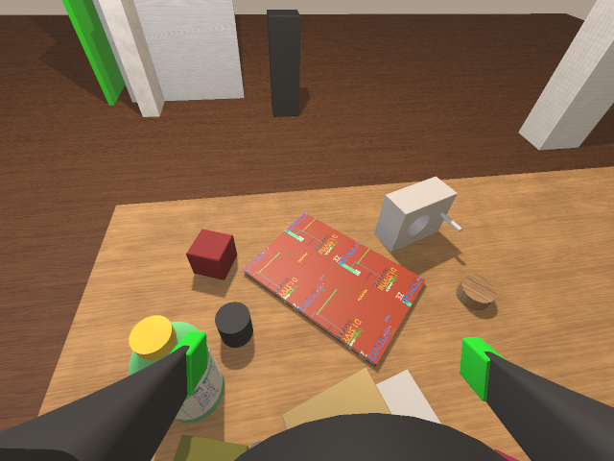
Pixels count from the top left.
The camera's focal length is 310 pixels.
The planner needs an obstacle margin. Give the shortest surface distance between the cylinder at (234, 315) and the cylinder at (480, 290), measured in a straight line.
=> 27.9 cm
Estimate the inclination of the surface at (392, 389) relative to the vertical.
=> 90°
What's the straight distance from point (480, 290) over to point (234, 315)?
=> 31.9 cm
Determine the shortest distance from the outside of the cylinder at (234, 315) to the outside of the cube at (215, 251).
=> 5.9 cm
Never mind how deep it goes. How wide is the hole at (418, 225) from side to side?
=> 4.1 cm
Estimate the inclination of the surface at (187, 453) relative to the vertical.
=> 90°
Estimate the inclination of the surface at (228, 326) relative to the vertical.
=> 90°
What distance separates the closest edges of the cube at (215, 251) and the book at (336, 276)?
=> 2.0 cm
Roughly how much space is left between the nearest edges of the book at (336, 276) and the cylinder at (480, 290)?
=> 4.4 cm
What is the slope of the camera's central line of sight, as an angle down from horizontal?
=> 48°
